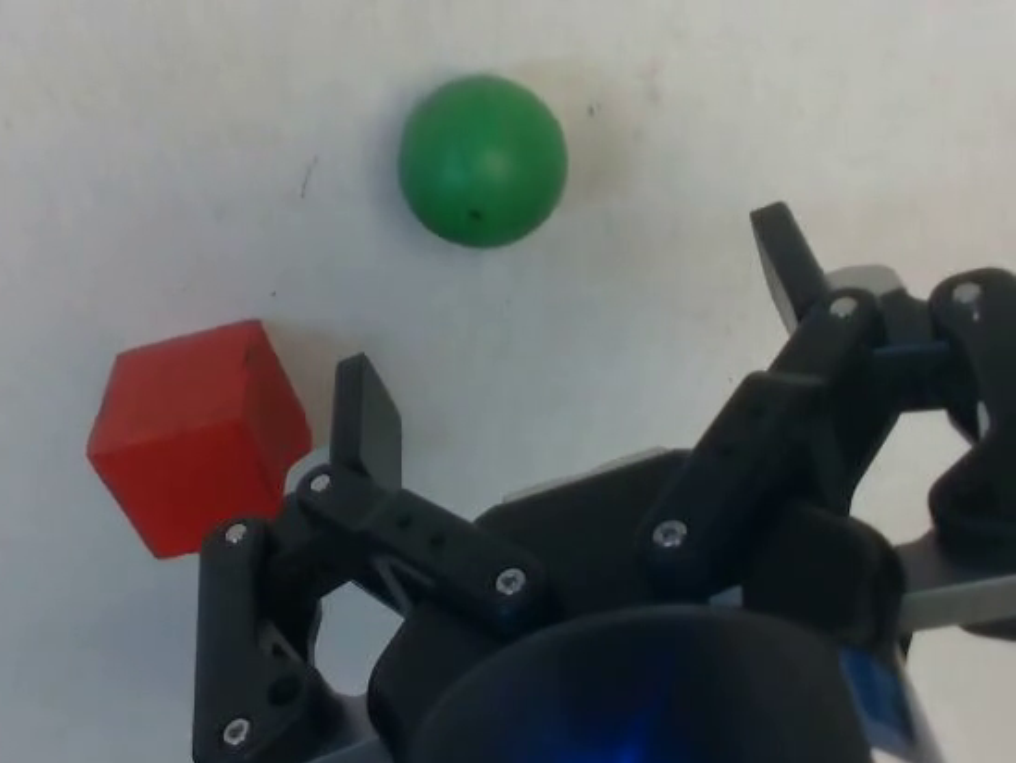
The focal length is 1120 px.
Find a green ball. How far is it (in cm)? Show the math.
Position in the image: (483, 158)
Edge pixels: (483, 75), (483, 247)
Size in pixels = 247 − 75 = 172 px
Actual size ≈ 4.3 cm
Distance from the camera = focal length × actual size ÷ size in pixels = 1120 × 4.3 ÷ 172 = 28.0 cm
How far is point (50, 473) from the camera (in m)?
0.401
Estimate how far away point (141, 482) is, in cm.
33.4
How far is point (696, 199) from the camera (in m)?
0.329
